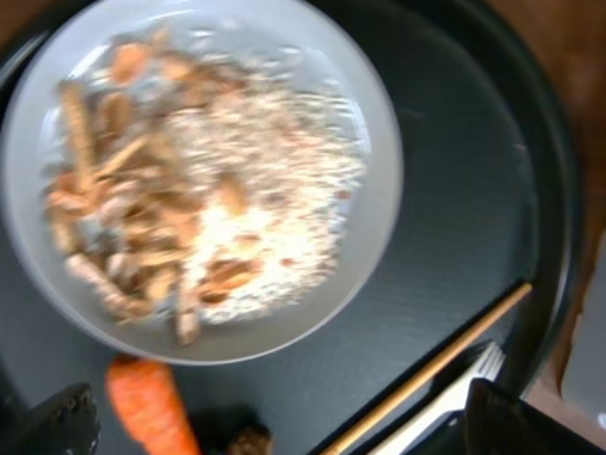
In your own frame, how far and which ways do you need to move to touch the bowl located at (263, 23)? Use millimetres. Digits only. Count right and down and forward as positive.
(-9, -71, 159)
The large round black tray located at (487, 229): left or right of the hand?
right
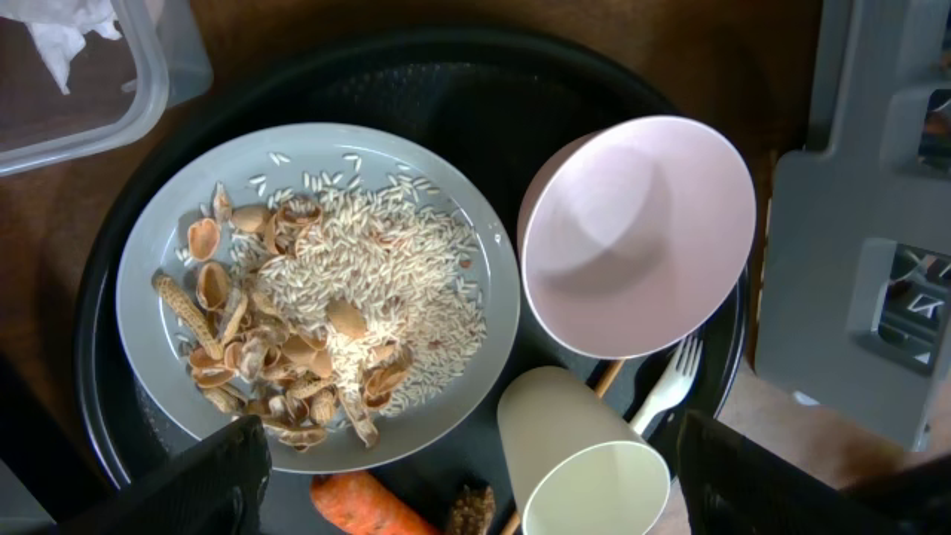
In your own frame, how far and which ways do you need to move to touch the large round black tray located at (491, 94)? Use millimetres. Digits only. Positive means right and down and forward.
(7, -45, 176)
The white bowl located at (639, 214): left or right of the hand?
right
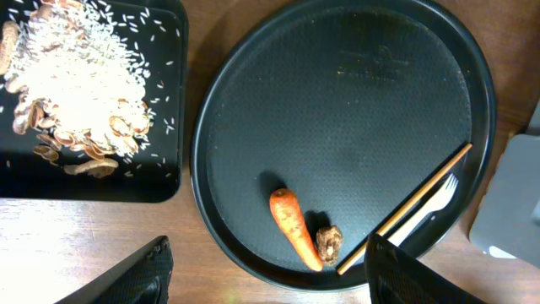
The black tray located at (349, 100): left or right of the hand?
right
